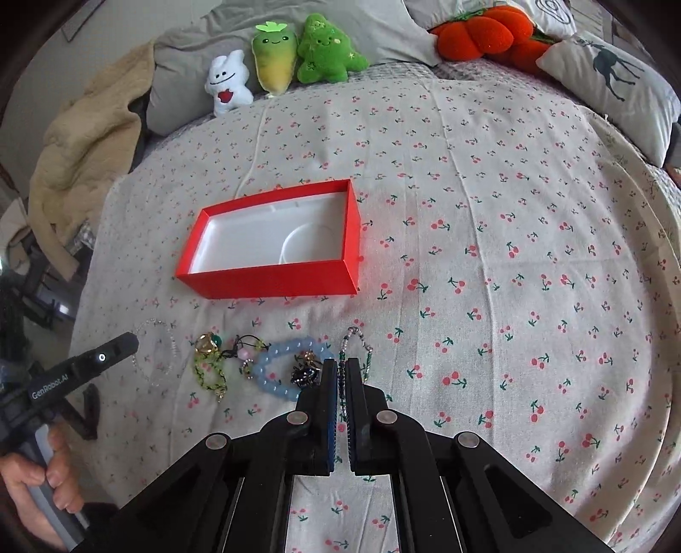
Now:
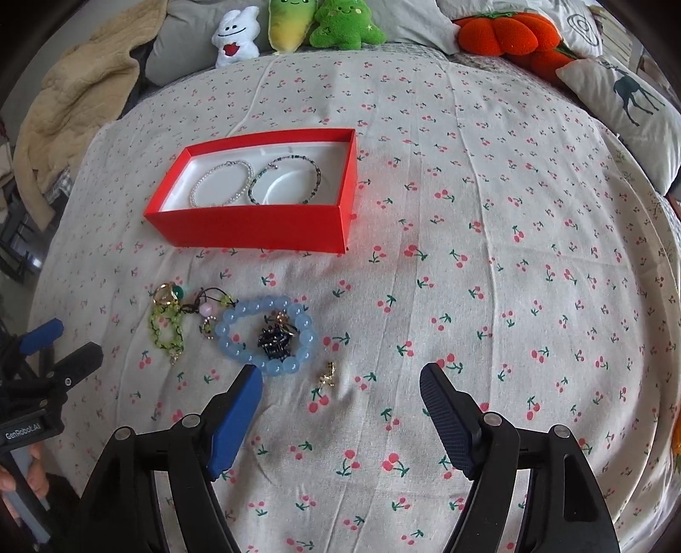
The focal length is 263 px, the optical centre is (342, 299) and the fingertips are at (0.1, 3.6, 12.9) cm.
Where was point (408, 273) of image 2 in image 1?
[412, 306]
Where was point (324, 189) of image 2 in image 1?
[330, 239]
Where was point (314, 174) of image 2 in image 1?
[321, 227]
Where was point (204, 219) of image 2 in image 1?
[231, 277]
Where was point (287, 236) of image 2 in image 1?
[305, 286]
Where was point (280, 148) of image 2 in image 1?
[288, 204]
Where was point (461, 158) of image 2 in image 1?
[453, 183]
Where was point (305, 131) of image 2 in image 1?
[307, 186]
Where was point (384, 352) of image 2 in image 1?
[396, 377]
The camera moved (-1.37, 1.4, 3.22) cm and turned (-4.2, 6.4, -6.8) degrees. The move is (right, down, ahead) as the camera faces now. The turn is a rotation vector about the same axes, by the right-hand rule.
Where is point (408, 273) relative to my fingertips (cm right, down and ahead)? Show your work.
In image 1: (412, 306)
Lens distortion: small
With the camera's turn undone = (412, 306) rotated by (4.2, -6.4, 6.8) degrees = (381, 293)
Shift in x = 381 - 408 = -27 px
Pixels from centre = 381 - 342 = 39 px
Depth = (focal length · move right - pixels from centre · move ahead) / shift = (263 · (-1.37) - 39 · 3.22) / (-27) = (-360.31 - 125.58) / (-27) = -485.89 / (-27) = 18.0 cm
Right of the camera ≈ 4.7 cm
Down from the camera ≈ -1.8 cm
From the fingertips = (right, down, depth) - fingertips = (4.7, -1.8, 18.0) - (0.1, 3.6, 12.9) = (4.6, -5.4, 5.1) cm
Would the fingertips close on that exact spot? no
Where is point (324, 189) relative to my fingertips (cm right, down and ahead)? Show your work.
In image 1: (330, 239)
Lens distortion: too large to triangulate
Depth ≈ 18.1 cm
Right of the camera ≈ -1.3 cm
Down from the camera ≈ -8.1 cm
From the fingertips = (right, down, depth) - fingertips = (-1.3, -8.1, 18.1) - (0.1, 3.6, 12.9) = (-1.4, -11.7, 5.2) cm
Would the fingertips close on that exact spot? no
